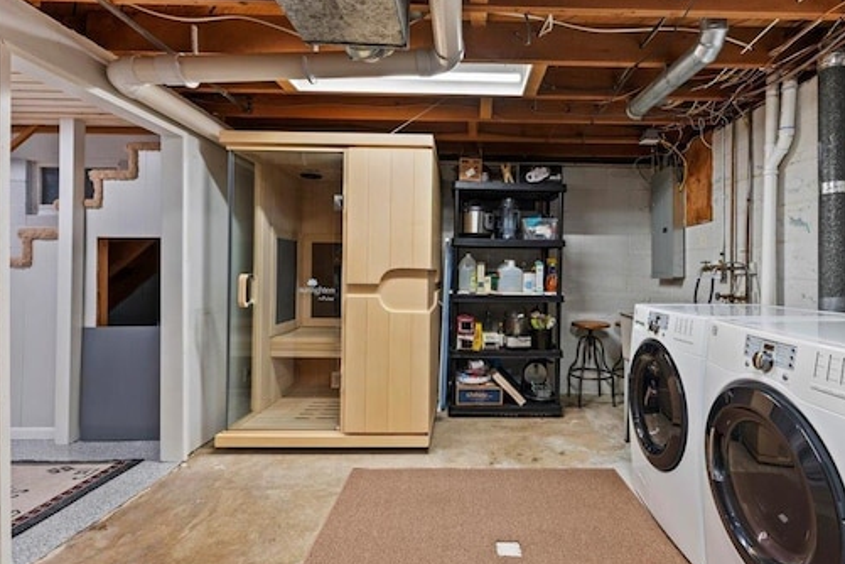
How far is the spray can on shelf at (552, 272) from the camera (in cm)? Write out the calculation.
Endpoints: (553, 255), (551, 293)
Actual size ≈ 30.8 cm
Size in pixels = √((553 - 551)² + (293 - 255)²) = 38 px
Focal length ≈ 450 px
Distance from the camera = focal length · actual size / size in pixels = 450 · 30.8 / 38 = 364.7 cm
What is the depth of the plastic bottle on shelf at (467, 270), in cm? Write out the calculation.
Endpoints: (467, 252), (467, 293)
Actual size ≈ 33.1 cm
Size in pixels = 293 - 252 = 41 px
Distance from the camera = focal length · actual size / size in pixels = 450 · 33.1 / 41 = 363.3 cm
